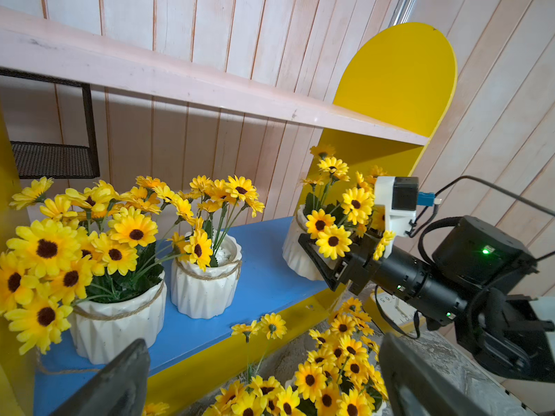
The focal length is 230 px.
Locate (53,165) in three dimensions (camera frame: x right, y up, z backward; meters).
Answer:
(-0.288, 0.052, -0.283)

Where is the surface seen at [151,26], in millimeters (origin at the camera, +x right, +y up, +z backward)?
(-213, 284, -385)

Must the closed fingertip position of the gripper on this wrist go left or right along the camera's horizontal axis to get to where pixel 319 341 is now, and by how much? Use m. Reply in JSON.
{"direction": "right", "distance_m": 0.060}

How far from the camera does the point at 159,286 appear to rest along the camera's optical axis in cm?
22.9

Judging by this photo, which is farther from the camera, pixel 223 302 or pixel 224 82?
pixel 223 302

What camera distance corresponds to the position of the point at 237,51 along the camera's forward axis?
1.608ft

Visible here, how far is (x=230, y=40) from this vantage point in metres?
0.471

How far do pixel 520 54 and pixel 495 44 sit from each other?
0.179 feet

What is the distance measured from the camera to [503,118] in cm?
58.0

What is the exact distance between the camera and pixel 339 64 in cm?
67.2

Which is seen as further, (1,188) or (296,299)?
(296,299)

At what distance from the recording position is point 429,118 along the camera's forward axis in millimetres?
374

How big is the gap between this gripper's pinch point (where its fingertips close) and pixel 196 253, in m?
0.139

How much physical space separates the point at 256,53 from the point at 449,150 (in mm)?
552

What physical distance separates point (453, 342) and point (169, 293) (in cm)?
76.2

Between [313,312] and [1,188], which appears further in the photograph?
[313,312]

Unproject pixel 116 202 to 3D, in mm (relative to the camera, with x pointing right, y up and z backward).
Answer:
(-155, 5, -214)

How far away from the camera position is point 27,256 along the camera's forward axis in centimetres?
14.1

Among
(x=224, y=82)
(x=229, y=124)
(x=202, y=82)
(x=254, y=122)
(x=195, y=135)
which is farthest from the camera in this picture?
(x=254, y=122)

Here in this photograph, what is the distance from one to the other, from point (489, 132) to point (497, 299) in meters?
0.505

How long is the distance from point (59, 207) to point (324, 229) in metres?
0.260

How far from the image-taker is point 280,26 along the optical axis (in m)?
0.520

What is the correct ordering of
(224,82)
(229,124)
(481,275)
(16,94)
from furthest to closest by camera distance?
(229,124), (16,94), (481,275), (224,82)

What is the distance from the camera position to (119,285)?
0.728 ft

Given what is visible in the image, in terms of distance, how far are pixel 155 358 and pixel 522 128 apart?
814 mm

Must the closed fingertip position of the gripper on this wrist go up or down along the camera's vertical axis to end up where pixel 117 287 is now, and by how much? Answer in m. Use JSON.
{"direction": "down", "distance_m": 0.021}

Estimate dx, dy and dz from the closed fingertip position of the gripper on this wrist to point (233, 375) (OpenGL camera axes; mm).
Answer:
(-69, -210, -287)
